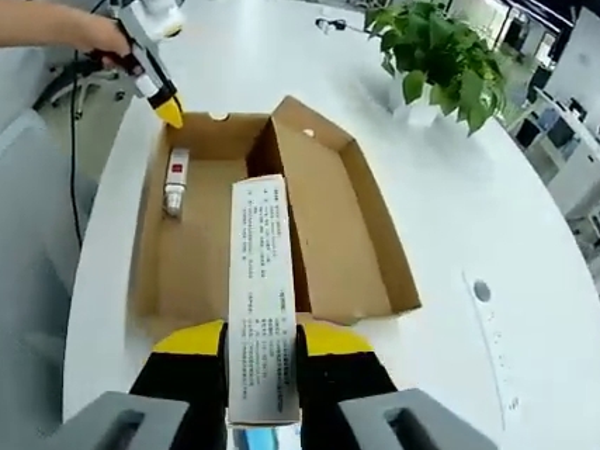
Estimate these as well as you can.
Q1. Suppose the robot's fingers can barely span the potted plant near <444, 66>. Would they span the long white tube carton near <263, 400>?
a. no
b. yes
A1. b. yes

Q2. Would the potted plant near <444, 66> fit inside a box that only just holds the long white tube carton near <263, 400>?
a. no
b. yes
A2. a. no

